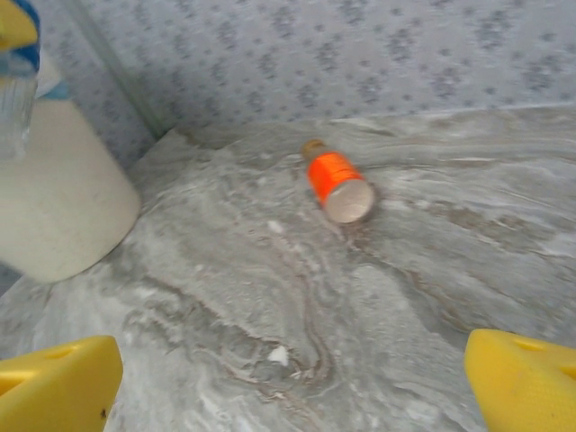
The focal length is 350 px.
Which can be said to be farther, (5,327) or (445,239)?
(5,327)

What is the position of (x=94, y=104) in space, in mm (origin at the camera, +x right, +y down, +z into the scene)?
(-419, -241, 752)

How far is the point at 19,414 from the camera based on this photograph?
0.06 m

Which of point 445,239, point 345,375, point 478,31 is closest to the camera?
point 345,375

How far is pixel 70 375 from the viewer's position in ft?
0.24

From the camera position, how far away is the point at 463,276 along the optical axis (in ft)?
1.09

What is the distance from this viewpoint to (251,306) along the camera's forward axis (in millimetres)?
391

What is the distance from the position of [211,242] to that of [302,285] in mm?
165

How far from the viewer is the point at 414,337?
0.31 m

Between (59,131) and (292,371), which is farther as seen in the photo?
(59,131)

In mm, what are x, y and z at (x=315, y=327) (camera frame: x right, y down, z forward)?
(26, 109, 347)

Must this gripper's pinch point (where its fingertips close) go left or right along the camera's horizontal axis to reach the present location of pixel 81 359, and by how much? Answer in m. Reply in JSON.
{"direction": "left", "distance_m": 0.048}

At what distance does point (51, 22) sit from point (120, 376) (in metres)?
0.82

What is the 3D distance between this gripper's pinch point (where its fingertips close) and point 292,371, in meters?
0.25

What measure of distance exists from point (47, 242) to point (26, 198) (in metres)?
0.07

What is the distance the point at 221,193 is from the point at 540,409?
0.53 metres

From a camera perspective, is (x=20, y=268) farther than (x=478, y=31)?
Yes

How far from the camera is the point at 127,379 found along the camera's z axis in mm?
378

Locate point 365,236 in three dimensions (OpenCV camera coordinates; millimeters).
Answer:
(88, 23, 406)

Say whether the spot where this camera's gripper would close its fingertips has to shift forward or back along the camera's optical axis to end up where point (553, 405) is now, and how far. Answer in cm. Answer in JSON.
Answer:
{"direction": "back", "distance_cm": 3.0}

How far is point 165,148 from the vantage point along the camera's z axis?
2.517 ft

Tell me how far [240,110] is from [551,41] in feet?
1.70

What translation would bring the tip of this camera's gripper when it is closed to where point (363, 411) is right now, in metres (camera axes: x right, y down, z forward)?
(0.058, 0.122, 0.187)

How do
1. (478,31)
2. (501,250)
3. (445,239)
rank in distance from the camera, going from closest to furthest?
1. (501,250)
2. (445,239)
3. (478,31)

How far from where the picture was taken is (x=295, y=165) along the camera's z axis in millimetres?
555

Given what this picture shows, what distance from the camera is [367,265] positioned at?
37.7 centimetres

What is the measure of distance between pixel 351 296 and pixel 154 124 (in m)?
0.70
